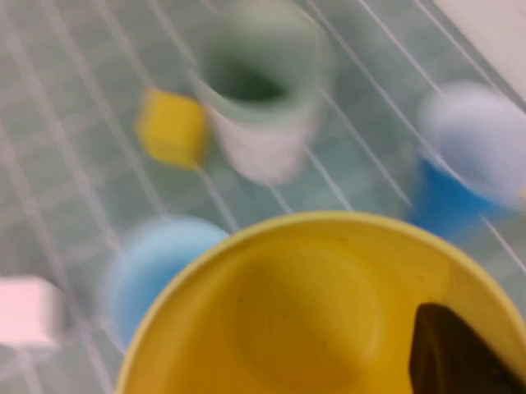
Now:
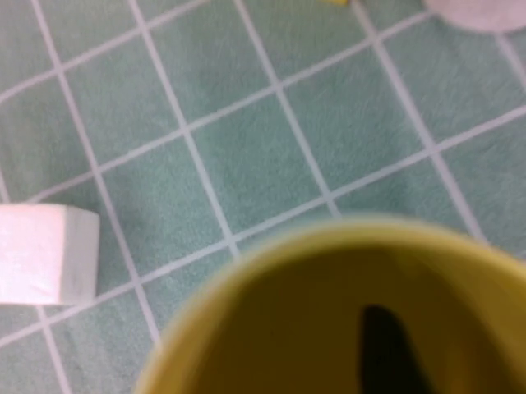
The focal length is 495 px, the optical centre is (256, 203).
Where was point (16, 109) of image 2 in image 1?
[1, 232]
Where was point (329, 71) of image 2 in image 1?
[192, 207]
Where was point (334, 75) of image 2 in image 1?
[195, 209]
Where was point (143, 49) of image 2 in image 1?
[85, 197]
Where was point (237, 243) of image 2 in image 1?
[140, 302]
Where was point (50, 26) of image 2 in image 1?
[26, 184]
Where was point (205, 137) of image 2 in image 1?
[122, 244]
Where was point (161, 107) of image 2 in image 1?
[96, 228]
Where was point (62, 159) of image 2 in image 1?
[31, 260]
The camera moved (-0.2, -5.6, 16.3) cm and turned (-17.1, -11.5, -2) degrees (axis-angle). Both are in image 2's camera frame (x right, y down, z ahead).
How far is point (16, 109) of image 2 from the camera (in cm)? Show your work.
In image 1: (1, 232)
Lens distortion: small
With the camera's turn undone = (1, 232) rotated by (17.1, 11.5, 2) degrees = (113, 78)
Shift in x = 113 - 16 = 97 px
Pixels from centre = 113 - 256 = -143 px
Depth = (focal length · move right - pixels from centre · move ahead) / shift = (495 · (-0.2) - (-143) · 16.3) / 97 = (-99 - (-2330.9)) / 97 = 2231.9 / 97 = 23.0 cm
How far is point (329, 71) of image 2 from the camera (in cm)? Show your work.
In image 1: (192, 207)
Lens distortion: small
With the camera's turn undone = (192, 207) rotated by (17.1, 11.5, 2) degrees = (294, 54)
Shift in x = 294 - 329 = -35 px
Pixels from centre = 294 - 256 = 38 px
Depth = (focal length · move right - pixels from centre · move ahead) / shift = (495 · (-0.2) - 38 · 16.3) / (-35) = (-99 - 619.4) / (-35) = -718.4 / (-35) = 20.5 cm
